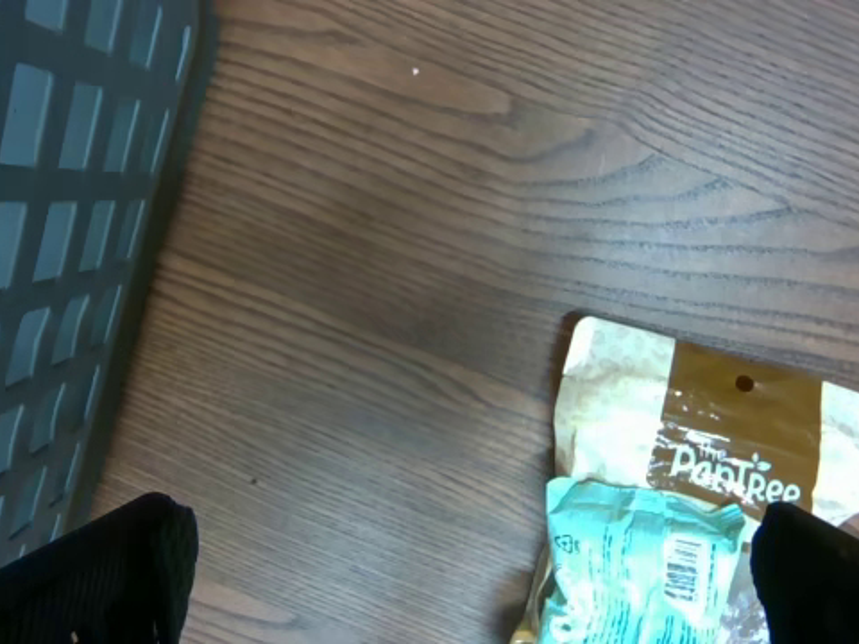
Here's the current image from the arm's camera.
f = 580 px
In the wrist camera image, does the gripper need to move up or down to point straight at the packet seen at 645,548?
Down.

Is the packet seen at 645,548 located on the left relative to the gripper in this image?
No.

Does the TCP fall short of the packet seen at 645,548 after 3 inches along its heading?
Yes.

